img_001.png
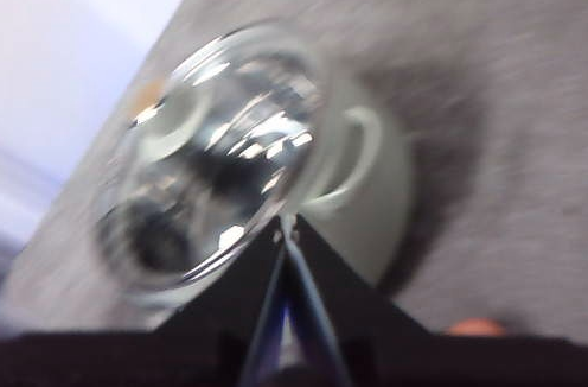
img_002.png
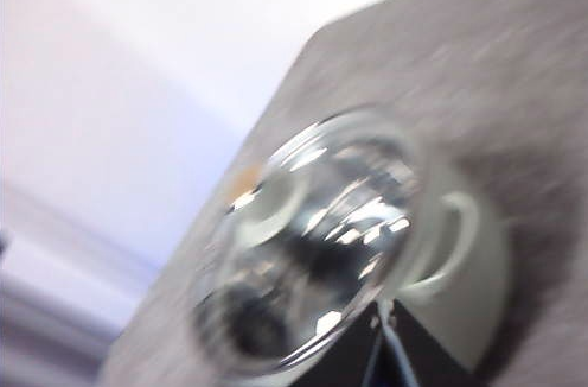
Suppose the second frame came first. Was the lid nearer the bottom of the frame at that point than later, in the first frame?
yes
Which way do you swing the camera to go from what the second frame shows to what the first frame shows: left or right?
right
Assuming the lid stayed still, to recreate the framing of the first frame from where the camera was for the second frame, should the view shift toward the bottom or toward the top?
toward the bottom
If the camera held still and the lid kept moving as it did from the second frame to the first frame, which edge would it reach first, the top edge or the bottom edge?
the top edge
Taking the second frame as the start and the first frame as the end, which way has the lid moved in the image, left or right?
left
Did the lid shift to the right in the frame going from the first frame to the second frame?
yes
